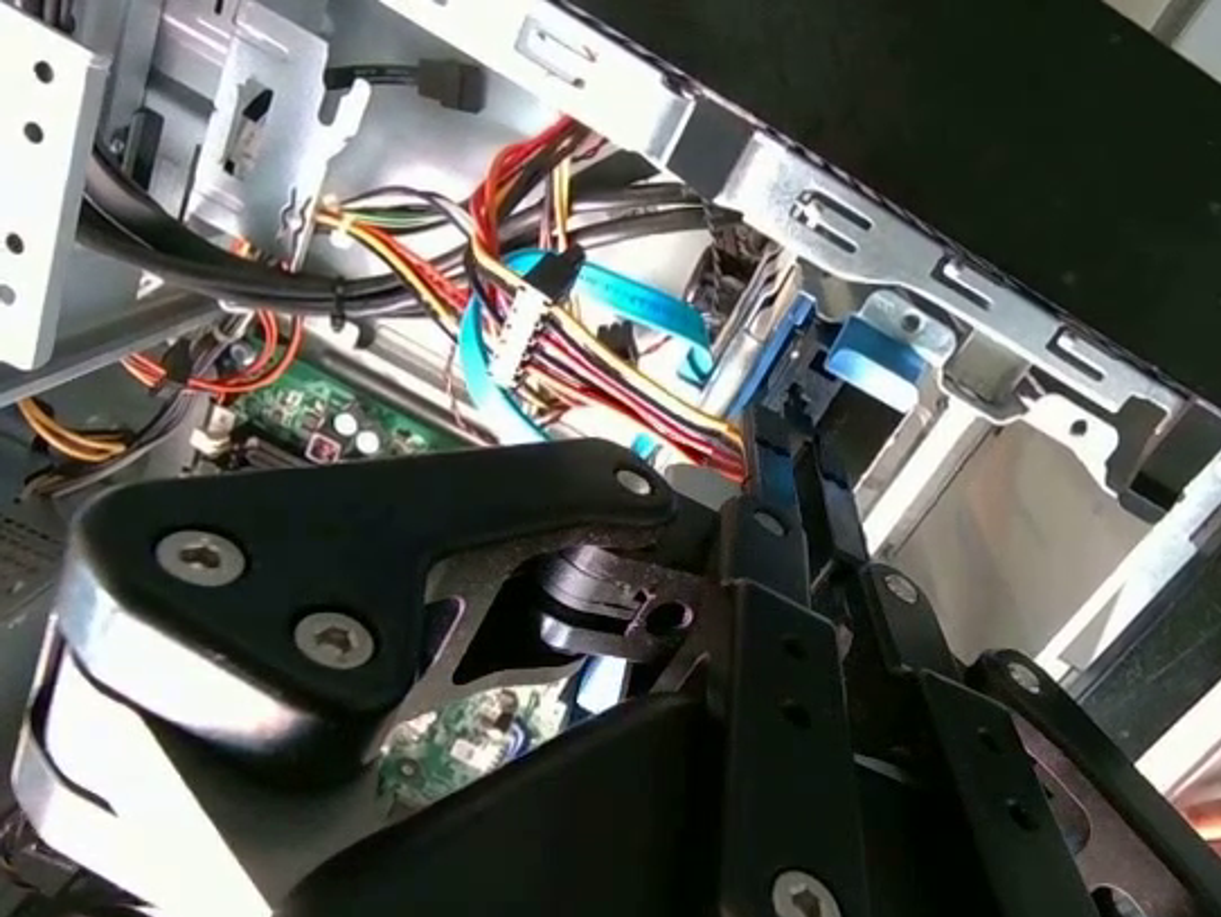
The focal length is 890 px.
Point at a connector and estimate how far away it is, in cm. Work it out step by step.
Location: (453, 84)
Opposite edges: (417, 87), (485, 87)
Apparent size = 485 - 417 = 68 px
Actual size ≈ 2.1 cm
Distance = focal length × actual size / apparent size = 890 × 2.1 / 68 = 27.5 cm
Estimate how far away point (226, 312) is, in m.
0.288
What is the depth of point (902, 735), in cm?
10.3
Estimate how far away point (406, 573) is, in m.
0.082
